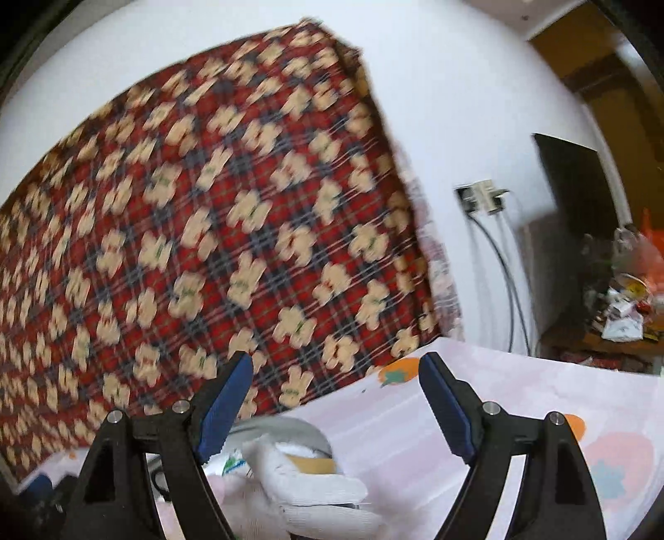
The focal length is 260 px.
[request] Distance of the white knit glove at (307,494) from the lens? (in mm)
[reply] 118
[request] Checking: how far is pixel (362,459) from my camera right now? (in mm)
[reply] 249
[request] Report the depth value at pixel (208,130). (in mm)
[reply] 379
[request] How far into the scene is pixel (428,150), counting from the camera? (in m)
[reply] 0.533
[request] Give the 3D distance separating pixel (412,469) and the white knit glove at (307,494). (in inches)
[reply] 5.6
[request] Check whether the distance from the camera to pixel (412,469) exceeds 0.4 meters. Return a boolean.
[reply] False
